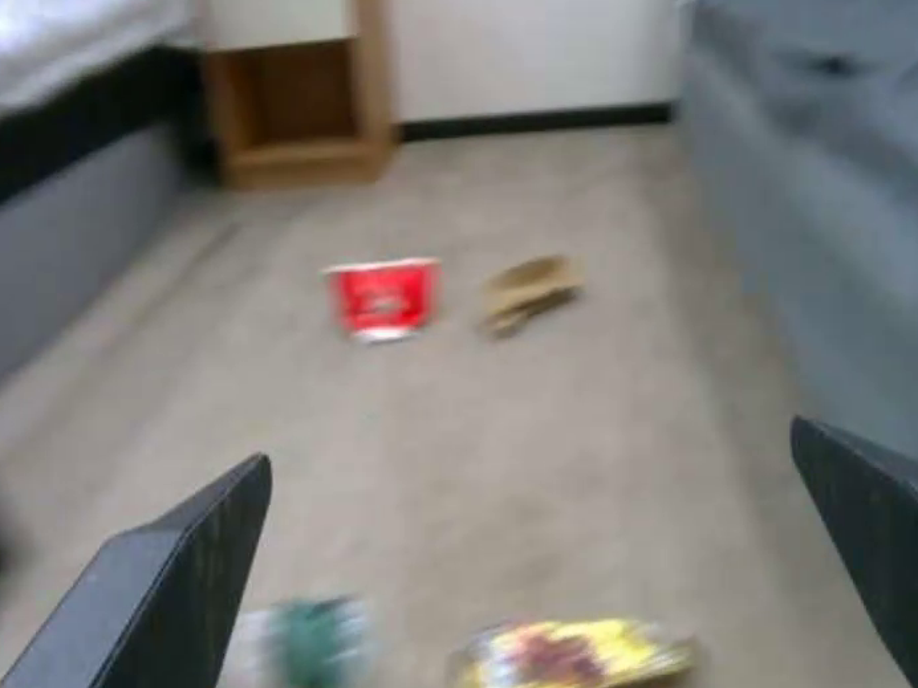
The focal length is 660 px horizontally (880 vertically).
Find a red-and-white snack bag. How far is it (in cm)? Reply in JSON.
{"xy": [382, 297], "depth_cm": 106.1}
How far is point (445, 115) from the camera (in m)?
1.942
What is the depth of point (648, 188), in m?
1.490
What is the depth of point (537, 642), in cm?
57.5
